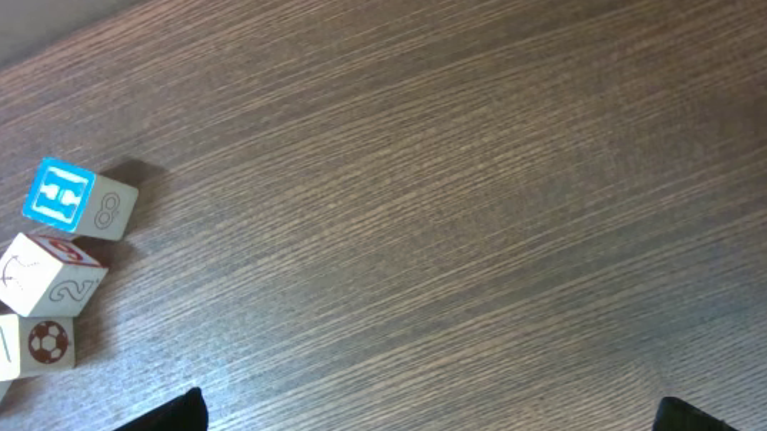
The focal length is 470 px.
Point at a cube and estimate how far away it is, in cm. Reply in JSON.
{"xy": [80, 201], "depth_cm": 21.6}
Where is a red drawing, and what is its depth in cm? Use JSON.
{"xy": [49, 338], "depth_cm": 22.4}
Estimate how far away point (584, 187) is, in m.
0.227
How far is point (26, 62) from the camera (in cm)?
26.1
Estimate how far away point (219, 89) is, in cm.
24.9
